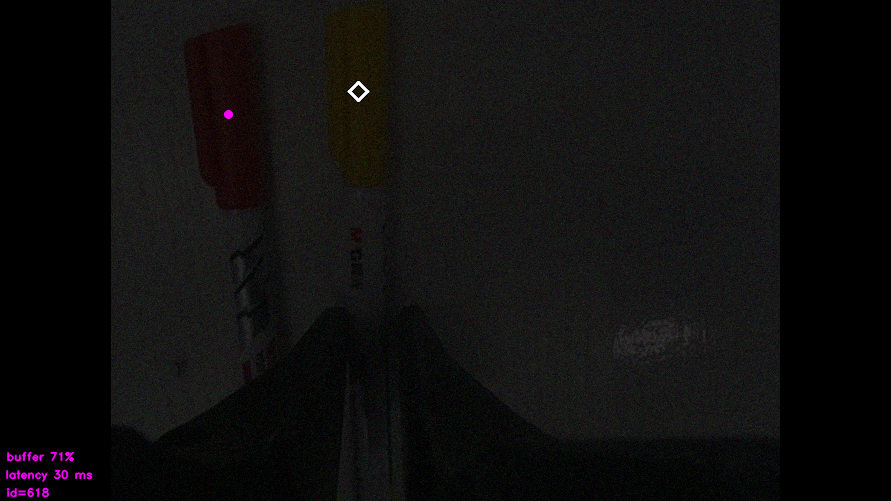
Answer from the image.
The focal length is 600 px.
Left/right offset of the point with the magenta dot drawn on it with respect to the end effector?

The horizontal offset in the image from the tool tip to the point with the magenta dot drawn on it is 3.1 centimeters left.

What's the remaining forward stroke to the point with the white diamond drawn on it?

To be level with the point with the white diamond drawn on it, the gripper must still advance 2.8 centimeters.

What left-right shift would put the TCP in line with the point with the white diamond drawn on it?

Measured left/right from the fingertips, the point with the white diamond drawn on it sits 0.2 centimeters left.

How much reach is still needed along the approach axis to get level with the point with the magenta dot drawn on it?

In the pointing direction, the distance still to close between the jaws and the point with the magenta dot drawn on it is 2.5 centimeters.

